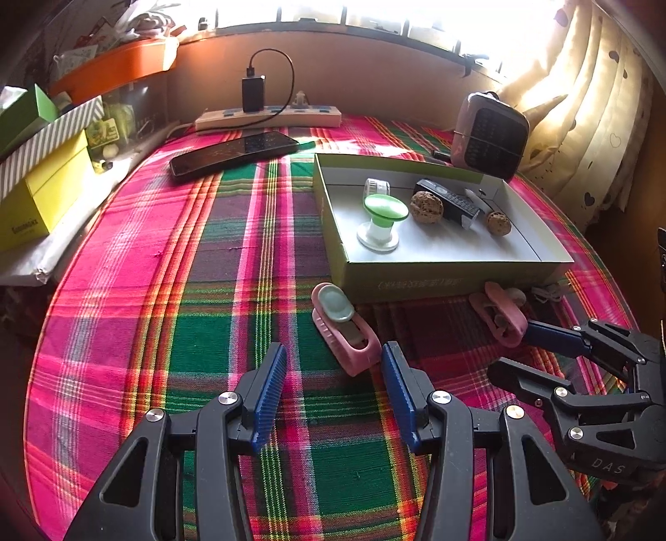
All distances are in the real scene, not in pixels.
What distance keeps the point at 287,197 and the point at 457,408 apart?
8.45 inches

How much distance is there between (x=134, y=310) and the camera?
5.30 inches

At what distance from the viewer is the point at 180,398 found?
10.9 cm

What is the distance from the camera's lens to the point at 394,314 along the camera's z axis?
0.158m

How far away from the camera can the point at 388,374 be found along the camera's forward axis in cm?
10.2

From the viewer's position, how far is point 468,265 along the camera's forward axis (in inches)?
5.59

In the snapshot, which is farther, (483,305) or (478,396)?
(483,305)

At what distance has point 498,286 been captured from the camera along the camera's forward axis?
158 millimetres

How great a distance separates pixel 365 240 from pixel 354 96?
1.564 ft

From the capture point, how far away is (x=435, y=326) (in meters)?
0.155

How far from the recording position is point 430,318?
6.24 inches

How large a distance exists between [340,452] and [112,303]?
0.179 meters

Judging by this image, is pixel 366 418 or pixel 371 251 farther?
pixel 371 251

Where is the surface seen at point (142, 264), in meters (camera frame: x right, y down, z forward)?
(-0.148, -0.014, 0.160)

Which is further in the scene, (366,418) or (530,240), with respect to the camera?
(530,240)

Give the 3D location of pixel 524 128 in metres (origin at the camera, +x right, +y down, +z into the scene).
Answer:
(0.283, -0.228, 0.246)

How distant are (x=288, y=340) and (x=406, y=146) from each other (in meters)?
0.378

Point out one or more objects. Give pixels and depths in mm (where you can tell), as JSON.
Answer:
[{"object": "cream curtain", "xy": [591, 108]}, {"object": "small grey heater", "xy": [489, 135], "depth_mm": 271}, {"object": "white power strip", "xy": [269, 119], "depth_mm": 354}, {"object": "black phone", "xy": [233, 154], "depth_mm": 260}]
